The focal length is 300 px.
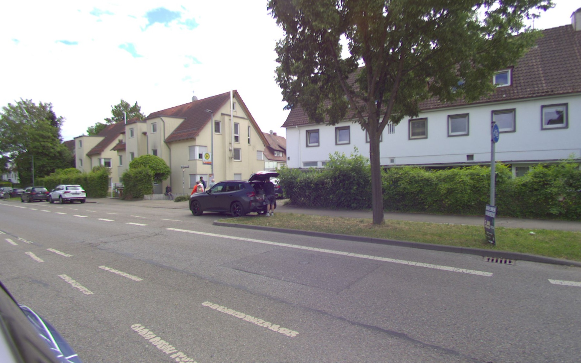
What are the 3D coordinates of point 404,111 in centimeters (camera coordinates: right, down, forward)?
(421, -239, 1074)

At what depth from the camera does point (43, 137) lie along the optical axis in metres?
47.6

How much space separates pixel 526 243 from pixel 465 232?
71.0 inches

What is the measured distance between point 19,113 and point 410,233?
209 ft

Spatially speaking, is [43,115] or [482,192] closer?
[482,192]

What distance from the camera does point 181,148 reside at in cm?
3138

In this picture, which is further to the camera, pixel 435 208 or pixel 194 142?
pixel 194 142

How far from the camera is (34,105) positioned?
4945cm

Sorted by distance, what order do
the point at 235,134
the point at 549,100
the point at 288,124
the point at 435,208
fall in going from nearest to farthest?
the point at 435,208 → the point at 549,100 → the point at 288,124 → the point at 235,134

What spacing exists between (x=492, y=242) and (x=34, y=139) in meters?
60.6

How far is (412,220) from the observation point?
10843 millimetres

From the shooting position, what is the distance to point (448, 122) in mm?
20533

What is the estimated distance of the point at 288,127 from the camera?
86.9 feet

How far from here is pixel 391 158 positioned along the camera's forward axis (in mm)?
22529

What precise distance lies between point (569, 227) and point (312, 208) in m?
9.70

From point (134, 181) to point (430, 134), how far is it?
80.6 feet

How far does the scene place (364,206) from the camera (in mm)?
14081

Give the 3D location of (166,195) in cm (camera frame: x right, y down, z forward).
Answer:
(-1121, 138, 2828)

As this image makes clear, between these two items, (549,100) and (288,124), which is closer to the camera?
(549,100)

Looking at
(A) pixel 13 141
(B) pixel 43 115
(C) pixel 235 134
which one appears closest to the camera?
(C) pixel 235 134

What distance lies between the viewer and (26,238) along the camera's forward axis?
9.32 m

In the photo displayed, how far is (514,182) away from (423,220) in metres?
3.45

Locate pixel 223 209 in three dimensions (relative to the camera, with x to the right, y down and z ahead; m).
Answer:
(-2.83, 1.27, 13.58)
